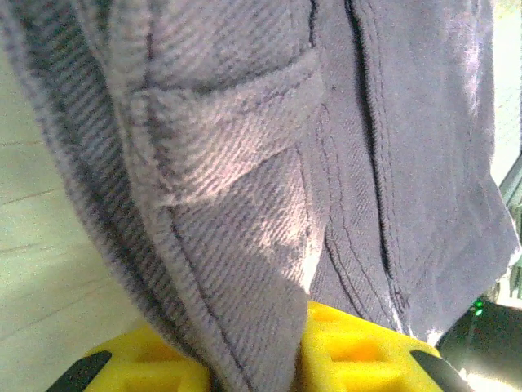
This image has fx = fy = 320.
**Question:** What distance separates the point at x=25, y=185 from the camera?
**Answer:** 0.068 meters

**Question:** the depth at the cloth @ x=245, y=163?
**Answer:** 0.056 meters

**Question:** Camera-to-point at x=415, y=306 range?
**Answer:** 0.163 meters

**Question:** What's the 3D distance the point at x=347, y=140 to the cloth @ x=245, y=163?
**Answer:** 0.070 meters

